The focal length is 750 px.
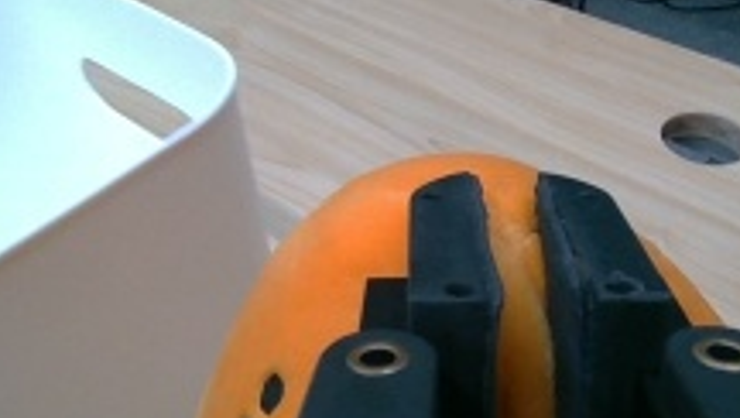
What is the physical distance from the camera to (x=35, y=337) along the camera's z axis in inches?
7.49

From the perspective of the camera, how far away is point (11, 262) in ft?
0.564

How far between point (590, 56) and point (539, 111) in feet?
0.239

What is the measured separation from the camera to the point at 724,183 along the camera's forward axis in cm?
38.0

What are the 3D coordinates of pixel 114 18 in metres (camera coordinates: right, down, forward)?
(-0.088, -0.067, 0.267)

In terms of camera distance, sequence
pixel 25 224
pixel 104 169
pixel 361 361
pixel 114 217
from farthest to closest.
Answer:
pixel 25 224 → pixel 104 169 → pixel 114 217 → pixel 361 361

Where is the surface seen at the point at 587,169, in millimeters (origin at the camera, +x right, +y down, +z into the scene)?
(120, -22, 398)

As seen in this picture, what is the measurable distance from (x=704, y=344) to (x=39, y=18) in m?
0.297

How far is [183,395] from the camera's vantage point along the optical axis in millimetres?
255

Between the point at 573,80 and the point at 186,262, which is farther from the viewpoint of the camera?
the point at 573,80

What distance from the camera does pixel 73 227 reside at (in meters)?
0.181

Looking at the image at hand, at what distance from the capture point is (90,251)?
0.622 feet

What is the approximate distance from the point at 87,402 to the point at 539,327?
16.6 centimetres

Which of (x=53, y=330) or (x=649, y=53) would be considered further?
(x=649, y=53)

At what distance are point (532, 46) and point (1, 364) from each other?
1.290 feet

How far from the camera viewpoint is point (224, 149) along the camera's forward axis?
0.699ft

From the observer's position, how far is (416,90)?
46.6 centimetres
